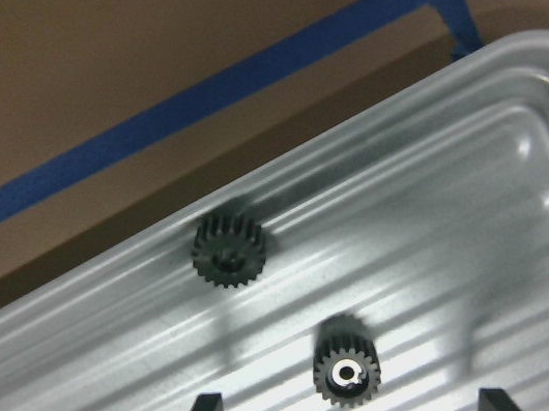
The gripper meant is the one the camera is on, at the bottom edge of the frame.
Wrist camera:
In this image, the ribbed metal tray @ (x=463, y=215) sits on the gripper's right.
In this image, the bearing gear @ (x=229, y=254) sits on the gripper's left.
